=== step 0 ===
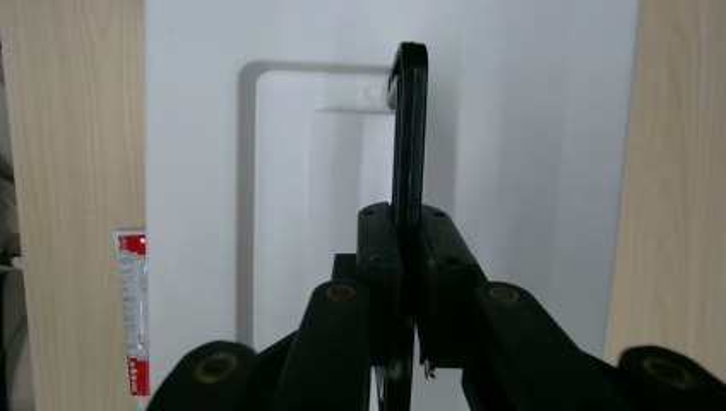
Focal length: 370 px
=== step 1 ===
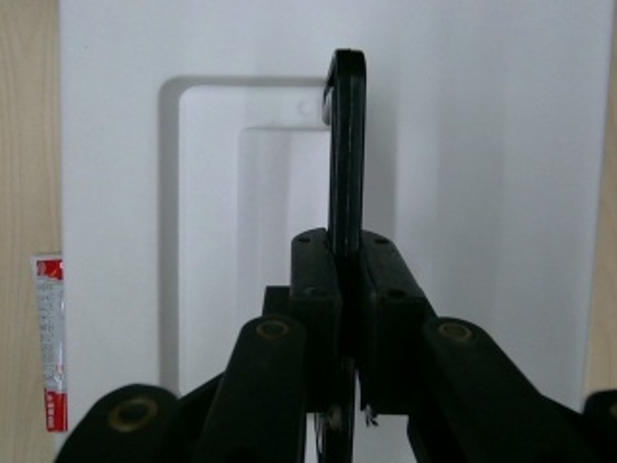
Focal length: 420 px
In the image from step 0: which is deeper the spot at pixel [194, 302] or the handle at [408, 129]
the spot at pixel [194, 302]
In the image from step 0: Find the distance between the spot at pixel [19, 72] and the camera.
25.7 centimetres
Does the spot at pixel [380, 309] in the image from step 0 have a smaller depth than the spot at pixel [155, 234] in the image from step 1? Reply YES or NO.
YES
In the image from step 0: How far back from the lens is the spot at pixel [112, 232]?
27.2 centimetres
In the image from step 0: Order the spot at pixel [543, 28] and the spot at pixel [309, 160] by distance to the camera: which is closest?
the spot at pixel [543, 28]
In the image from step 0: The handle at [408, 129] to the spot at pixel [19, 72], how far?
31.0 centimetres
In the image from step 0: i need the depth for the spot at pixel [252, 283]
12.7 centimetres
